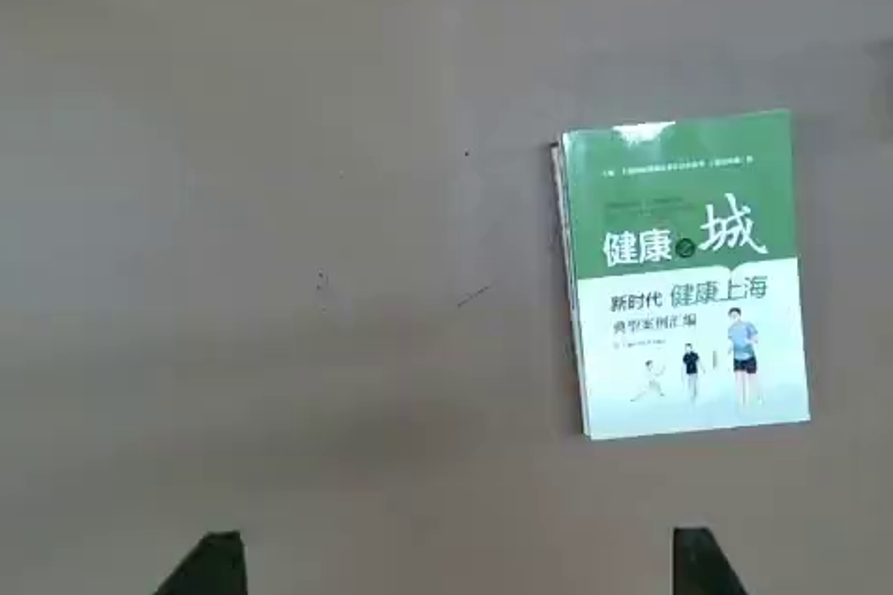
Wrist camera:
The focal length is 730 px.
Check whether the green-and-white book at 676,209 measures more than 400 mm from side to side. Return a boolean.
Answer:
False
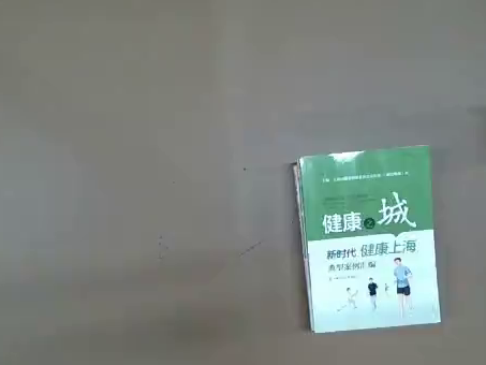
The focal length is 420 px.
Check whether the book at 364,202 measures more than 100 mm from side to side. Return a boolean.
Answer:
True
